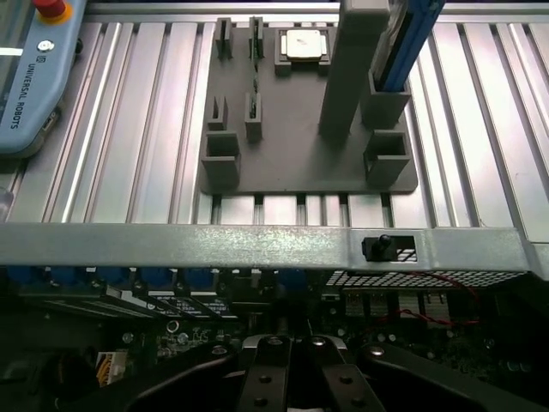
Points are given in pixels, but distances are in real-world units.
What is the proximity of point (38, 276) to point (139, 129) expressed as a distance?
233 mm

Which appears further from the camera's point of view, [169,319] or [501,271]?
[169,319]

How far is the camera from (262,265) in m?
0.12

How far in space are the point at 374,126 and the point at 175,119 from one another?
0.21 meters

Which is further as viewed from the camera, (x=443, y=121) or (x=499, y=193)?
(x=443, y=121)

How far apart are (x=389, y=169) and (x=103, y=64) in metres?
0.34

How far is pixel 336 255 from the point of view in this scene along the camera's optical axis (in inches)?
4.82

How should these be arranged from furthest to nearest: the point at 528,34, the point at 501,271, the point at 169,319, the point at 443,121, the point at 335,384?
the point at 528,34 > the point at 443,121 > the point at 169,319 > the point at 501,271 > the point at 335,384

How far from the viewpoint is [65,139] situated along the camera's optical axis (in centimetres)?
34.8

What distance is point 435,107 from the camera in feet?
1.19

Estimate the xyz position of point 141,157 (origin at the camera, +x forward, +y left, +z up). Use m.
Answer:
(0.341, 0.133, 0.053)

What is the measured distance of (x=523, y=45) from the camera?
0.40 m

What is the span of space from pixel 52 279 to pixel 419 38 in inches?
11.62

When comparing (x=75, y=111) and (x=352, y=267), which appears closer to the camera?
(x=352, y=267)

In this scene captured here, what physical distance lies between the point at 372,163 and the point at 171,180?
0.19 m

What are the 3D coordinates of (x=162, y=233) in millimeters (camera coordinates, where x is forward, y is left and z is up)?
(126, 41, -9)

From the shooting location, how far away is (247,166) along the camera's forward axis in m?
0.33

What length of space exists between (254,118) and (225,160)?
66 mm

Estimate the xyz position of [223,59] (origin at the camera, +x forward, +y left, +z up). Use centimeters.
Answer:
(38.3, 5.7, 17.1)

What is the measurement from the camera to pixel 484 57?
1.283 feet

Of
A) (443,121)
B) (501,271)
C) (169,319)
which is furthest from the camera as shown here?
(443,121)

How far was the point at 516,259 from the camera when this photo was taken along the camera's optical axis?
0.12 meters

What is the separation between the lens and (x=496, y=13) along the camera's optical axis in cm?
42.3
